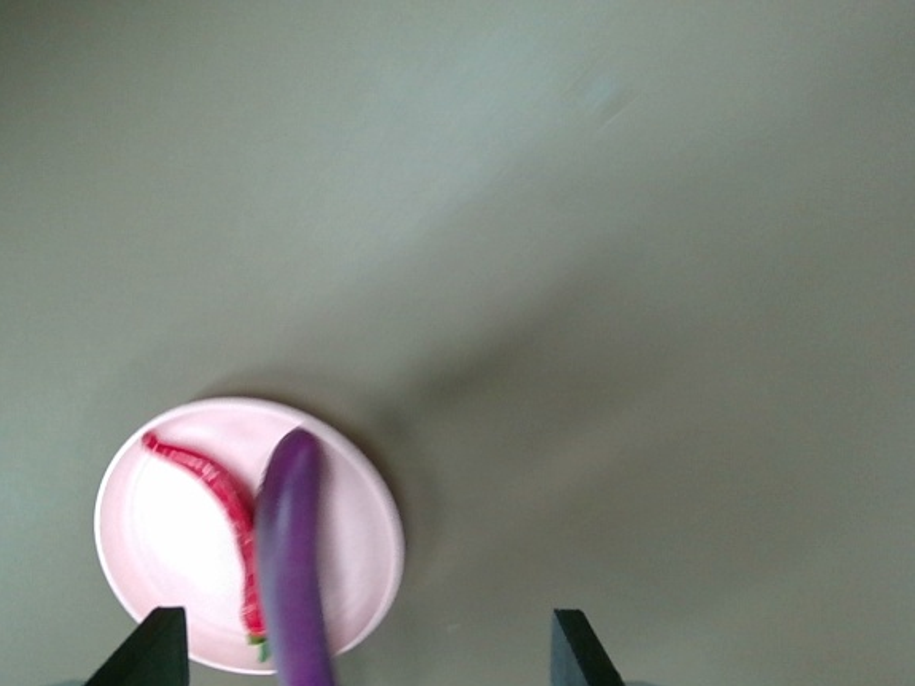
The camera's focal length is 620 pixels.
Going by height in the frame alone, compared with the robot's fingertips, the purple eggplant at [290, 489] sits higher.
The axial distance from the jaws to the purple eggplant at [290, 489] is 8.0 inches.
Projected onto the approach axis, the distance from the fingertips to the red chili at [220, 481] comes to 9.2 inches.
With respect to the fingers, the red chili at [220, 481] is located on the left.
